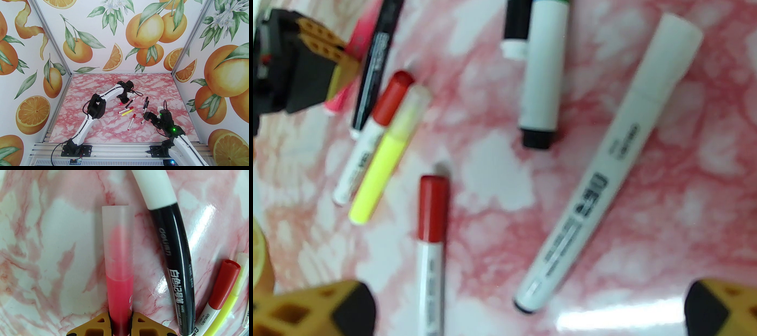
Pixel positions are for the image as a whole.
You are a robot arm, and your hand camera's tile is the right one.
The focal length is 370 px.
From the jaws, how far left or right is the white pen at <609, 163>?
1.0in to the right
What vertical jog, in the gripper's frame, puts the fingertips in line with the white pen at <609, 163>?
0.6in up
Robot, how far forward along the tool axis is the white pen at <609, 163> from your fingertips?
2.1in
